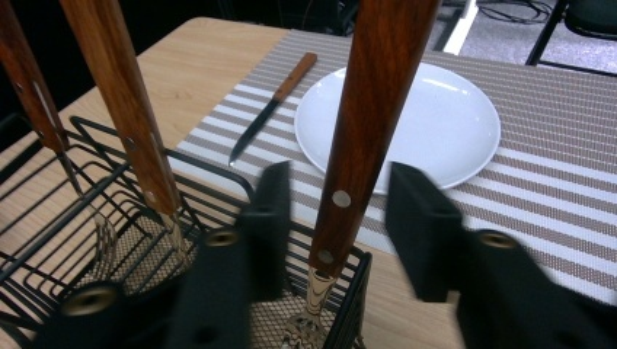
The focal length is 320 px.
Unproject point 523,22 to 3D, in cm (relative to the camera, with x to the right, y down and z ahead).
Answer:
(104.9, -74.0, 153.0)

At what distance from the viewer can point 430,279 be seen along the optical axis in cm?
7.5

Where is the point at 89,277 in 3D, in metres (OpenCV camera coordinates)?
(-0.179, 0.084, 0.257)

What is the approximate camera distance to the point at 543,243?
24.2 cm

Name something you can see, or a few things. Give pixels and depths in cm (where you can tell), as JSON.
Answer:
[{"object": "white plate", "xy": [437, 124], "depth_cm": 32.9}, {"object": "black wire basket", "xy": [44, 218]}, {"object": "wooden-handled knife", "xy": [272, 109], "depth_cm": 37.5}]

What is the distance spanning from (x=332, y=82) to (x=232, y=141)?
0.139 metres

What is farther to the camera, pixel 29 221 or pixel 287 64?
pixel 287 64

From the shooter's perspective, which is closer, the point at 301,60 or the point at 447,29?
the point at 301,60

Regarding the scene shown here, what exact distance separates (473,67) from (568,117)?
0.117 m

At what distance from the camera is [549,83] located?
355 mm

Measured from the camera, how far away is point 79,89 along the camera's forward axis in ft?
3.722

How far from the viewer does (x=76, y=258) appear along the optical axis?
28.1 cm

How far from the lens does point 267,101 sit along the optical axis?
0.391m

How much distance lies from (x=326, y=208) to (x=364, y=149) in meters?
0.020

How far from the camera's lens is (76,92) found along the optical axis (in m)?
1.133

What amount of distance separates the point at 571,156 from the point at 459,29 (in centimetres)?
148.9

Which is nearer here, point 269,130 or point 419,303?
point 419,303

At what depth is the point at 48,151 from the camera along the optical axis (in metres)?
0.384
